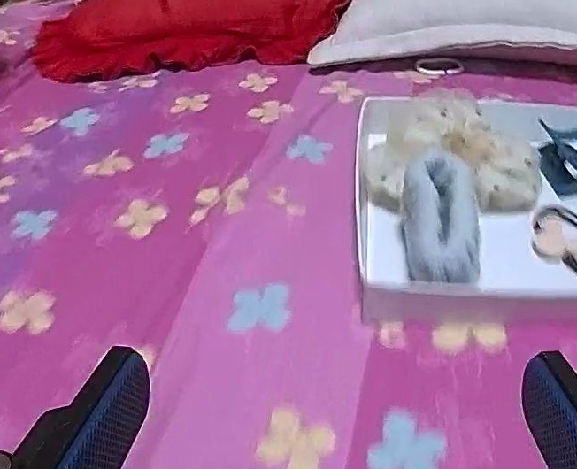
Compute the depth of the spot at pixel <421, 465> in camera coordinates.
About 23 cm.
Range to the spot at pixel <73, 115>?
About 49 cm from the camera.
How far does the camera sit from the spot at pixel <197, 117>?
Close to 48 cm.
